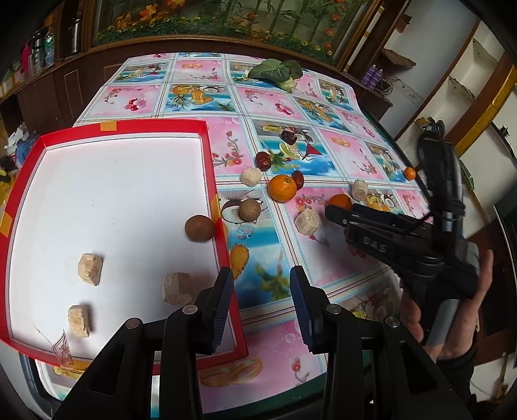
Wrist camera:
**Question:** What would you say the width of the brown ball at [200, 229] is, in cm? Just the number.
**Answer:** 2.7

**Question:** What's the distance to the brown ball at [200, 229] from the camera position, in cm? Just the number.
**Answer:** 16.6

